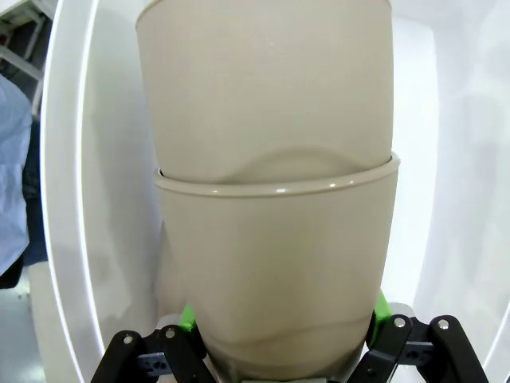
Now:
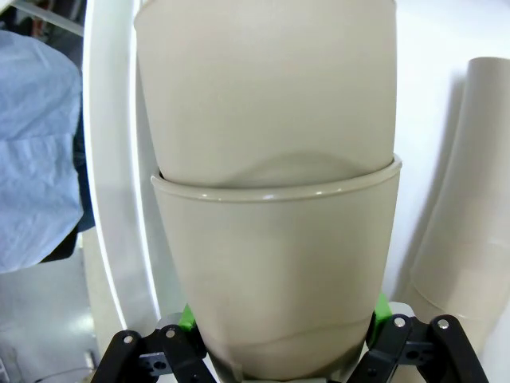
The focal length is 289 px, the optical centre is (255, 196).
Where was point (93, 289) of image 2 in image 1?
[42, 336]
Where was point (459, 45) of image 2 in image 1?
hidden
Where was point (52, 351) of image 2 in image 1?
out of view
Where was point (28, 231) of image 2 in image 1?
out of view
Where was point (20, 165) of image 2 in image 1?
out of view
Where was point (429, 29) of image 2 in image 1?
hidden
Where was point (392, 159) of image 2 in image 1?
on the gripper
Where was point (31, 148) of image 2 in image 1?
out of view
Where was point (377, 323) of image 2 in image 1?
on the gripper
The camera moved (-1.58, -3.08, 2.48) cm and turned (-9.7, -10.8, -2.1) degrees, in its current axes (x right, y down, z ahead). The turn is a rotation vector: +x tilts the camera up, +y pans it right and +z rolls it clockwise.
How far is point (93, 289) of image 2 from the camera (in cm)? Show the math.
Match in image 1: (42, 336)
Lens distortion: too large to triangulate
Depth ≈ 159.2 cm
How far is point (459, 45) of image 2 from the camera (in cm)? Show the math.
Match in image 1: hidden, so can't triangulate
Depth ≈ 17.0 cm
